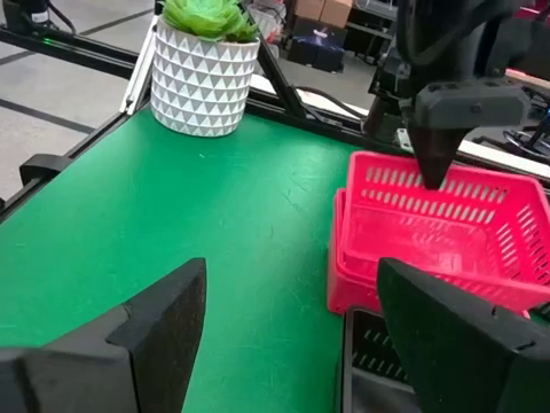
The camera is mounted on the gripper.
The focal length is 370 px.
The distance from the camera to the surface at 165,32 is 16.8 inches.
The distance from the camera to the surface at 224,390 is 9.6 inches.
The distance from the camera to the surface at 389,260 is 4.1 inches.
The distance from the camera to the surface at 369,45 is 152.5 inches.
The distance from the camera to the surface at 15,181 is 57.3 inches.
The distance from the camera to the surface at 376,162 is 13.3 inches.
